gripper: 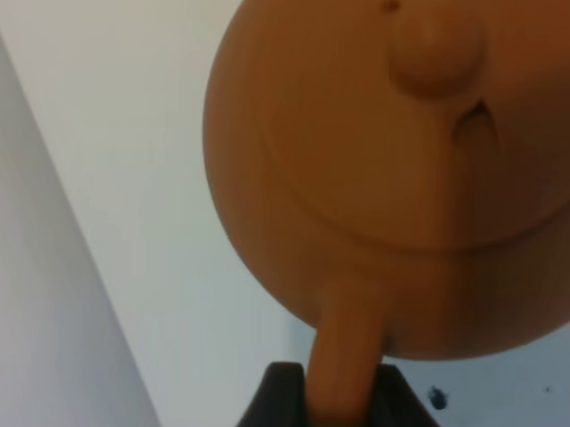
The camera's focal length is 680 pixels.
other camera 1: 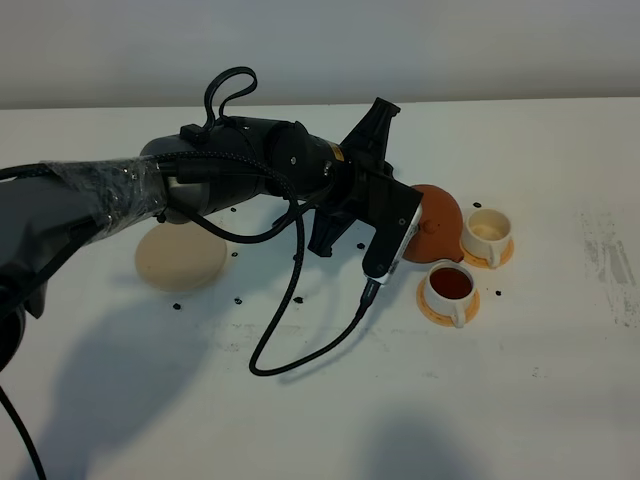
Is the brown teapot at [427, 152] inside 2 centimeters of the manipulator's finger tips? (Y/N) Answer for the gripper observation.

N

